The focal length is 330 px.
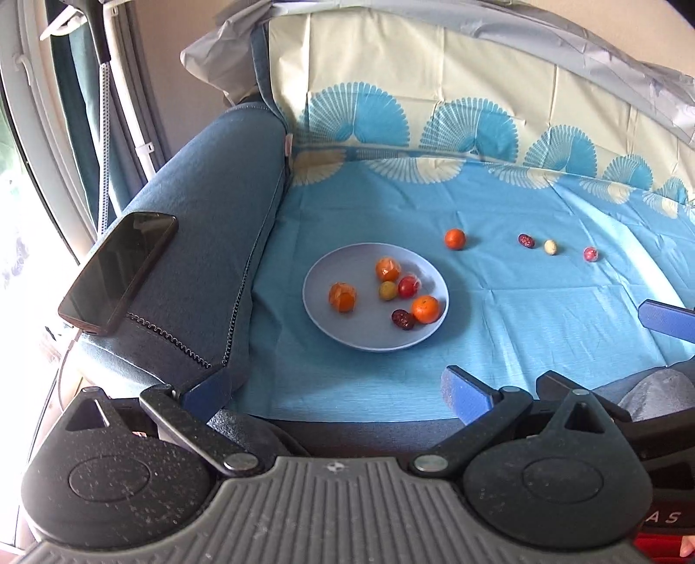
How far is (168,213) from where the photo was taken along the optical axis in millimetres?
346

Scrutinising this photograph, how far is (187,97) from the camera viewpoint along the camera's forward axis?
829mm

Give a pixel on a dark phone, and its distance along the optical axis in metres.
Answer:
(120, 273), 0.265 metres

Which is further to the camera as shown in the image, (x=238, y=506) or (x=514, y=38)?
(x=514, y=38)

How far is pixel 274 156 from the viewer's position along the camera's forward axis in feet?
2.031

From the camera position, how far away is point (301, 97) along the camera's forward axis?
0.655m

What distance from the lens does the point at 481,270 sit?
1.629 ft

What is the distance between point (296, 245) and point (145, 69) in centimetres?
85.2

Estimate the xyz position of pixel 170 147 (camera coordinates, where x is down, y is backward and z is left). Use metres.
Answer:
(-0.496, -0.939, 0.586)

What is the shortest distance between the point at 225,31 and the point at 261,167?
14.84 inches

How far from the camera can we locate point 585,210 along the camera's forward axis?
0.602 meters

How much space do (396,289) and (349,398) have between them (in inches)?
6.68

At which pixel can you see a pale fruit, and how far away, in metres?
(551, 247), 0.505 metres

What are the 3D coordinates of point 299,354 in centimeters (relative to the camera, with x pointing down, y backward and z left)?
(7.8, -38.8, 4.8)

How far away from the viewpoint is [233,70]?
2.065ft

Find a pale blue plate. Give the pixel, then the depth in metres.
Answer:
(348, 330), 0.410 metres

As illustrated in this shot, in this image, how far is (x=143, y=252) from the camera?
289 mm

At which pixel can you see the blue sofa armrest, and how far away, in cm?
(209, 217), 38.1 cm

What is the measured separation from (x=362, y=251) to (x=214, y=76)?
0.585m

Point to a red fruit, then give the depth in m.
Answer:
[591, 254], 0.487 m

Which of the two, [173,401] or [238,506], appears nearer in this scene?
[238,506]

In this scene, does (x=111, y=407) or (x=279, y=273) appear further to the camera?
(x=279, y=273)

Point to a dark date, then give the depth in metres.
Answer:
[526,240], 0.524 metres
